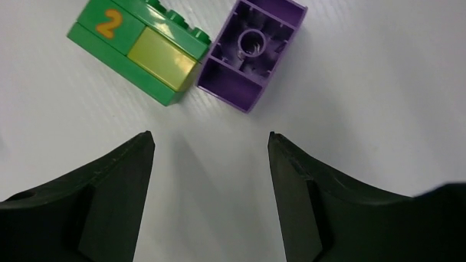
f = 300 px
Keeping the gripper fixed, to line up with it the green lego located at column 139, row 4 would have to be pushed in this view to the right.
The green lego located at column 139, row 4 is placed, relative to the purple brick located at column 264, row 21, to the left in this shot.
